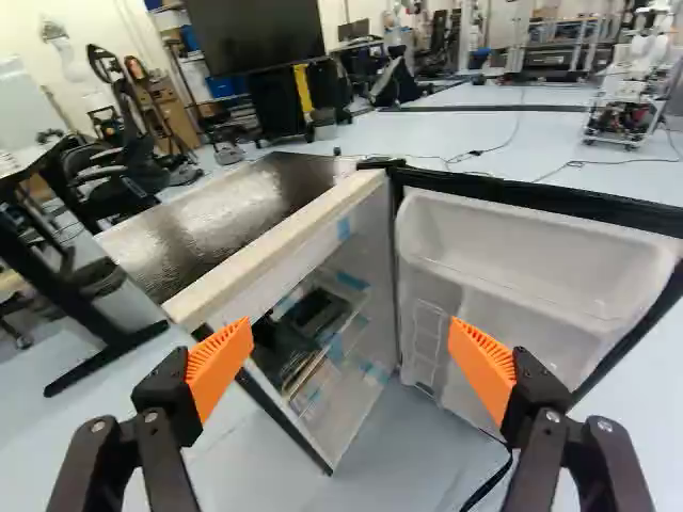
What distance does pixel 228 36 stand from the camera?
123.83 inches

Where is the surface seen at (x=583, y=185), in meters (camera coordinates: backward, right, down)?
(-1.833, 1.694, -0.600)

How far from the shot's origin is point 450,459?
0.772 metres

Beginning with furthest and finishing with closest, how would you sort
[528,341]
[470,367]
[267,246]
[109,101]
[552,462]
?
1. [109,101]
2. [528,341]
3. [267,246]
4. [470,367]
5. [552,462]

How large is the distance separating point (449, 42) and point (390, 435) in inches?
332.07

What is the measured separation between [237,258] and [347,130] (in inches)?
164.42

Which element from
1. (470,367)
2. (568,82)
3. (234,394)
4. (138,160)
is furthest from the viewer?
(568,82)

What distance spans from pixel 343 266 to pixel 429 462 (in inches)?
25.85

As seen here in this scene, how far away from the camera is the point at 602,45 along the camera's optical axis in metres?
3.680

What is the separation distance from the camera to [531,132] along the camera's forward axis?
2.743 m

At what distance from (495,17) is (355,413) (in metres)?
8.238

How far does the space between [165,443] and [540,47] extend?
253.60 inches

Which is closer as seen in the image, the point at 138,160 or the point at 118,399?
the point at 118,399

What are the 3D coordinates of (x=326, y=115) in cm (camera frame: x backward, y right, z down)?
(-376.1, -38.5, -224.3)

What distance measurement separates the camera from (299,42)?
10.698 feet

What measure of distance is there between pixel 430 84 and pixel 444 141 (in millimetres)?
3192

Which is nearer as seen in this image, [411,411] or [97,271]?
[411,411]

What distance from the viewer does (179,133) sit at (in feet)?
13.306

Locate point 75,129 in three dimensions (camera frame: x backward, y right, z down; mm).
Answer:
(-3458, -3928, -1950)

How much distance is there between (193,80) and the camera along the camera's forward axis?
3.790 metres

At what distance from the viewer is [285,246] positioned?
350 mm

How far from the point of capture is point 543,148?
94.39 inches
